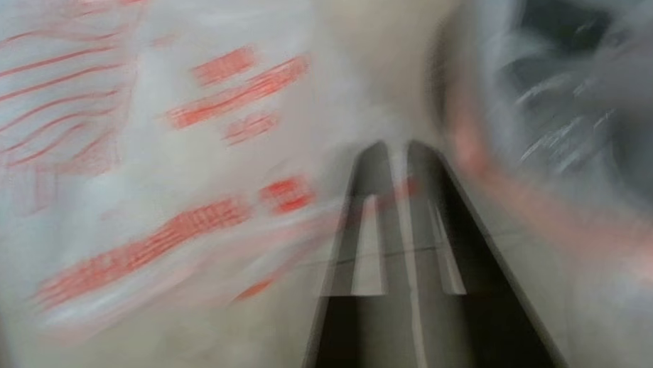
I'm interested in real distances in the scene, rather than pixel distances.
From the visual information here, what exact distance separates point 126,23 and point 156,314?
0.292 meters

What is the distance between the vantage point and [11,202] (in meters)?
0.398

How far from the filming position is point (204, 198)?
0.433 m

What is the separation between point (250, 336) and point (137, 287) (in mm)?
127

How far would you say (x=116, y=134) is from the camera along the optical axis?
0.432 m

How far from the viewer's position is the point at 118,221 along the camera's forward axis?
43.9 centimetres

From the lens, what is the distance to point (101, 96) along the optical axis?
0.418 metres

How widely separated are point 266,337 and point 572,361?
33.1 cm

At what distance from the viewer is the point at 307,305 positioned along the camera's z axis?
489 mm

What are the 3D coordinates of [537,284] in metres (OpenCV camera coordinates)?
(0.223, 0.106, 0.475)

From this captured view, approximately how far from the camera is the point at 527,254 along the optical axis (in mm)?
470

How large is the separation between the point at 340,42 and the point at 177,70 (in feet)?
0.483

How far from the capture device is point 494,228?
0.459m

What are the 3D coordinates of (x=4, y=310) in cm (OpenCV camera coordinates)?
(-33.8, 13.3, 50.9)

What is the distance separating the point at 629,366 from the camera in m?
0.485

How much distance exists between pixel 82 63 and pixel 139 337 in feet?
0.937

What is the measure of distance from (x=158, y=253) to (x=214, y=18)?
0.220 m

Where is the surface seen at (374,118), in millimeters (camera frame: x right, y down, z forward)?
(42, -57, 402)
